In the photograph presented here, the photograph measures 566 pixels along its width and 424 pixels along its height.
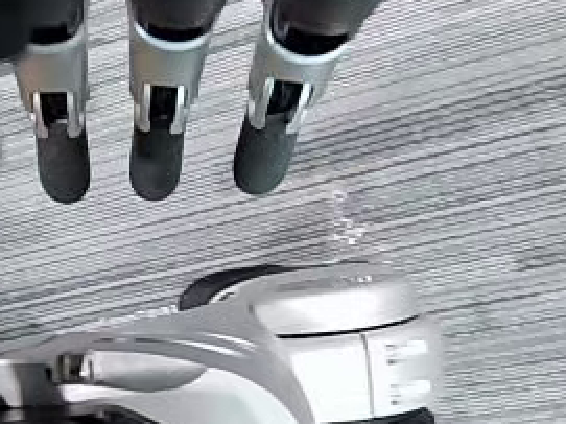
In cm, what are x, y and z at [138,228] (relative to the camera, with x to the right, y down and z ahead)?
(-14.6, 1.4, 65.0)

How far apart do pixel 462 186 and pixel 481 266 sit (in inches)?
2.90

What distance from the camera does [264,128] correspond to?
16.2cm

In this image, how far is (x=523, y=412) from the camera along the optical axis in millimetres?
626

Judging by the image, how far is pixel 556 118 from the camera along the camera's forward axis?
2.132 ft

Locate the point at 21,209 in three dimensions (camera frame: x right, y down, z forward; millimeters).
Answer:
(-278, -9, 657)

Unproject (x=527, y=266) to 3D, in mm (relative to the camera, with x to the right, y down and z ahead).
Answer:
(210, 54, 638)

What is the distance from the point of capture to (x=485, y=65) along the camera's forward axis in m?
0.655

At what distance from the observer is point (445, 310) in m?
0.634

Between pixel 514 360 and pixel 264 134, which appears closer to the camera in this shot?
pixel 264 134

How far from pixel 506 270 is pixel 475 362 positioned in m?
0.087

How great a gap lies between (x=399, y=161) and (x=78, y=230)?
319mm

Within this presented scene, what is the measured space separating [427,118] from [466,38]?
72 mm

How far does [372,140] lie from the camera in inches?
25.58

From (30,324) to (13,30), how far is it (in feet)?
2.116

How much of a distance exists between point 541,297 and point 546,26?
23.3 centimetres

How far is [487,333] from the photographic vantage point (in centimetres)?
63.3

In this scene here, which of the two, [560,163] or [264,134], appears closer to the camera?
[264,134]

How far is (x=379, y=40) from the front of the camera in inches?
25.86

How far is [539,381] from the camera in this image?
628 millimetres
